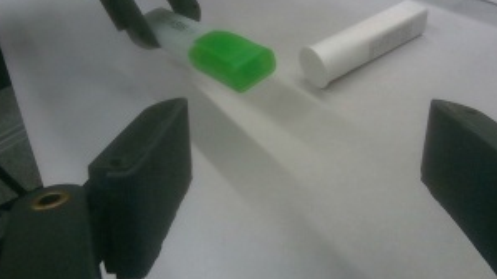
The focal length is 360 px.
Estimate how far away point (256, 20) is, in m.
0.288
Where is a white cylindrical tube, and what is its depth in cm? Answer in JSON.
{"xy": [329, 58], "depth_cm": 20.6}
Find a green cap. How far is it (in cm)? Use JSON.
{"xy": [236, 60], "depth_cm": 16.2}
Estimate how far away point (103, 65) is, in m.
0.270
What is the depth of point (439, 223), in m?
0.151
